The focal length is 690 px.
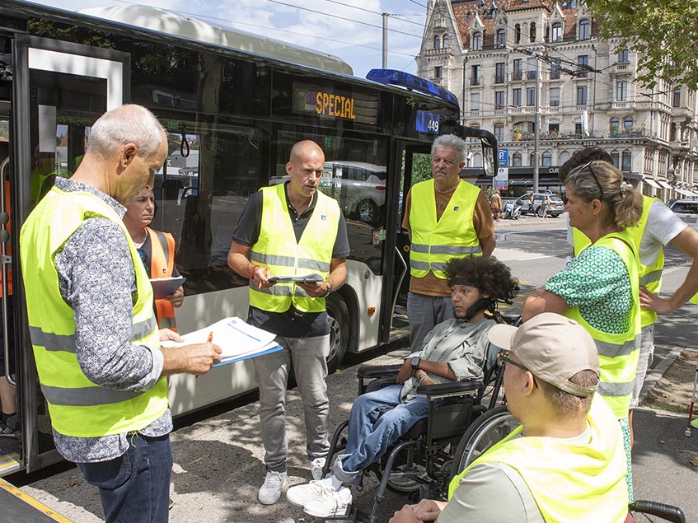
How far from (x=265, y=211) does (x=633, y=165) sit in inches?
3070

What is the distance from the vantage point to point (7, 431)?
4.60m

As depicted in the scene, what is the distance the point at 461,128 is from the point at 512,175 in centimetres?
6825

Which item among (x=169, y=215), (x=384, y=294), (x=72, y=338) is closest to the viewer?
(x=72, y=338)

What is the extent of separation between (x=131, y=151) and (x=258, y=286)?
2.07 metres

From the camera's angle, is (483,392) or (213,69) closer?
(483,392)

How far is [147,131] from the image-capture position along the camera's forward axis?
2.09m

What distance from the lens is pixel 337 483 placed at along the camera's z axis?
144 inches

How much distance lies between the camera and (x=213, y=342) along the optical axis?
273cm

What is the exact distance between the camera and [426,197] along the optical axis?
5.14m

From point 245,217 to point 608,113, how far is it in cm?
8059

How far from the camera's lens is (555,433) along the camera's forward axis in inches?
74.2

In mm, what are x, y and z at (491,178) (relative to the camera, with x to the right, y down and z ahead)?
(1738, -1015, 8456)

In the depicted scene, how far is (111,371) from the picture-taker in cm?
193

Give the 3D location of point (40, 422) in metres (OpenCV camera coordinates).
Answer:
(-1.79, 0.94, 3.94)

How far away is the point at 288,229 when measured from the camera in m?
4.13

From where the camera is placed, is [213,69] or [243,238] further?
[213,69]

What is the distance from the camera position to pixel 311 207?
4.23m

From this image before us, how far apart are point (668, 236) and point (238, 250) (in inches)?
94.0

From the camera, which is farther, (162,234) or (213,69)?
(213,69)

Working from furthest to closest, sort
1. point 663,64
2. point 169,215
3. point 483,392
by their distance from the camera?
point 663,64 > point 169,215 > point 483,392

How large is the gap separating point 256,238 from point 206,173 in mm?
1141

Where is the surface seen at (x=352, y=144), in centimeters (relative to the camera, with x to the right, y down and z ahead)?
(3, -112, 659)
